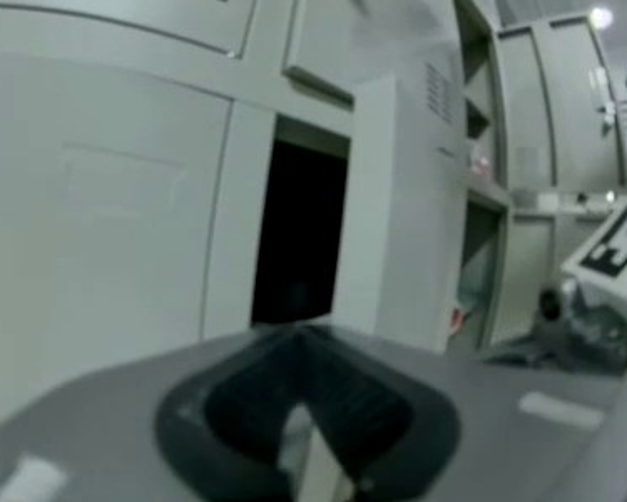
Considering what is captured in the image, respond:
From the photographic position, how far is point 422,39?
0.260 meters

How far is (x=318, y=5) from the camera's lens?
0.157 metres

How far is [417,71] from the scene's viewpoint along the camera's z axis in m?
0.255

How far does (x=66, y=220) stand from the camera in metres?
0.104

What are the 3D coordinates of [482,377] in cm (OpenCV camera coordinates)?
(4.6, 3.6, 6.1)

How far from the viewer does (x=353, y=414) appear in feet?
0.255

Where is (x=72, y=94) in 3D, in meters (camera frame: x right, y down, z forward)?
(-0.139, -0.083, 0.089)

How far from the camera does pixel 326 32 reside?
0.551ft

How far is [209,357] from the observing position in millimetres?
78

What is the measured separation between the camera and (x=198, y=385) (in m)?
0.063

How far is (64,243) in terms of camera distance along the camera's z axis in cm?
10.6
